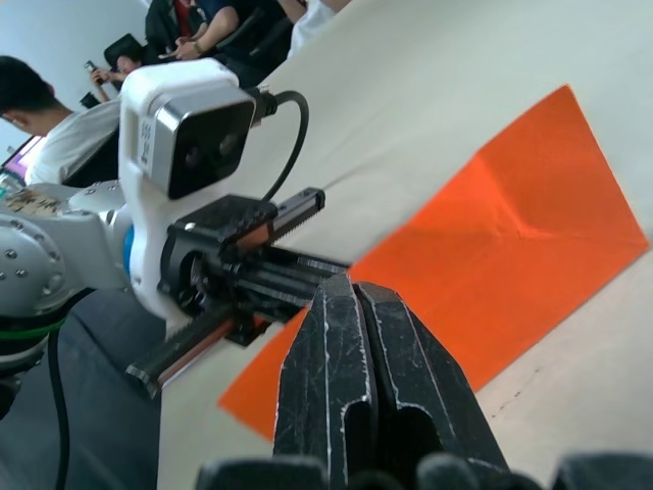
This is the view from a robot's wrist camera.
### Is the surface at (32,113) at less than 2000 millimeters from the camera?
Yes

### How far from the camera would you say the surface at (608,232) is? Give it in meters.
0.158 meters

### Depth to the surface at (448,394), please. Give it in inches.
2.4 inches

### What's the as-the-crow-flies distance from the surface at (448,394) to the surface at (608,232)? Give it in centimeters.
13.9 centimeters

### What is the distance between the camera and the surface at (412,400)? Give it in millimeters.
59 millimeters

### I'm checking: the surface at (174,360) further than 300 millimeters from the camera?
No

